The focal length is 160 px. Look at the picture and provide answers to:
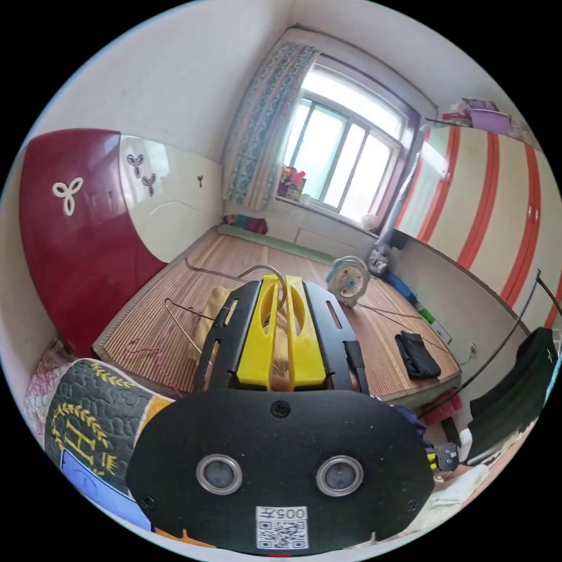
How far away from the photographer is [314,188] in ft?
7.732

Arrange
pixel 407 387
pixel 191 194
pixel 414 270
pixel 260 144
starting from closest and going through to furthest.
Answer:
pixel 407 387 < pixel 191 194 < pixel 260 144 < pixel 414 270

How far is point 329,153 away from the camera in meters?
2.096

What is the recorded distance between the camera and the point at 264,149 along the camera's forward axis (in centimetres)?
165.7

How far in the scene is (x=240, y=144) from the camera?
1626 mm

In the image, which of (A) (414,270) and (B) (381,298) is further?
(A) (414,270)

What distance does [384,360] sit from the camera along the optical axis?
0.918 m

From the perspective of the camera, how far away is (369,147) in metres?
2.052

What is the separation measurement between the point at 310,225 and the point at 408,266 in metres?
1.773

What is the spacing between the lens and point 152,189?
0.577 meters

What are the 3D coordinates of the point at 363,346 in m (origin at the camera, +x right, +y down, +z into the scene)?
(0.539, 0.418, 0.987)

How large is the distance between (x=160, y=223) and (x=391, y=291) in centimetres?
265.6

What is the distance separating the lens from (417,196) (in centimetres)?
156.1

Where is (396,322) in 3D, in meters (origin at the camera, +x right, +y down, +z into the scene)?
(1.118, 0.382, 1.373)

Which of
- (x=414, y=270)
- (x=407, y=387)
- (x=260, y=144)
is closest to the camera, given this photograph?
(x=407, y=387)

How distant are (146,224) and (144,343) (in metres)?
0.546

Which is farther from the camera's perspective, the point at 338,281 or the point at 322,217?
the point at 322,217

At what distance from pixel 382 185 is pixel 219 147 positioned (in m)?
2.740

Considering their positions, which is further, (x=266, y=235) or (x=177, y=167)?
(x=266, y=235)

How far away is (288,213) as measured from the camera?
2201 mm

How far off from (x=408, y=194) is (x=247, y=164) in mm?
2238

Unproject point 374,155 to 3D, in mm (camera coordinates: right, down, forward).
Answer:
(1619, -2280, 2122)

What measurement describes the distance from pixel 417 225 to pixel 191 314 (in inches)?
95.49
